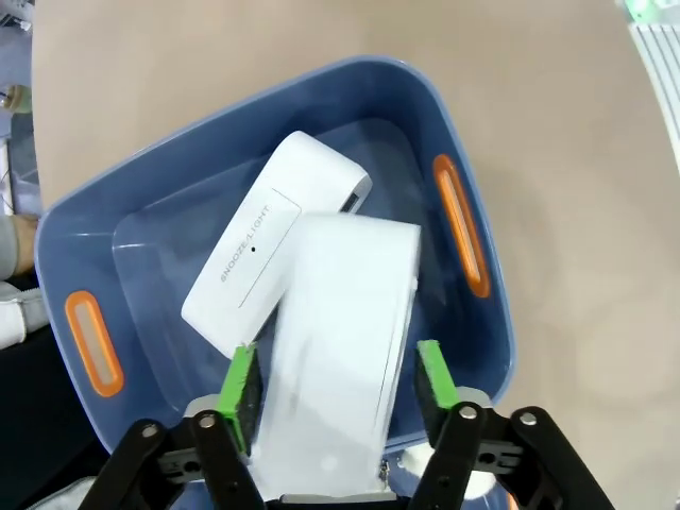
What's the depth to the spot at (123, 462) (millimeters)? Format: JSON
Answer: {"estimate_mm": 78}
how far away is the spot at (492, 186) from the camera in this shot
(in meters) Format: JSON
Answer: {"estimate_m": 0.266}
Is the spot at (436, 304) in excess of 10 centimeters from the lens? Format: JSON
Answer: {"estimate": true}
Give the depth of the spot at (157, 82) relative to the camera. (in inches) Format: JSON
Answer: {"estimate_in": 11.3}
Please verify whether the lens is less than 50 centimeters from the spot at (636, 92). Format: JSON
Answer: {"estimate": true}
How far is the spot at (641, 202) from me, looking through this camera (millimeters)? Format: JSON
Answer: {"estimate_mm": 252}
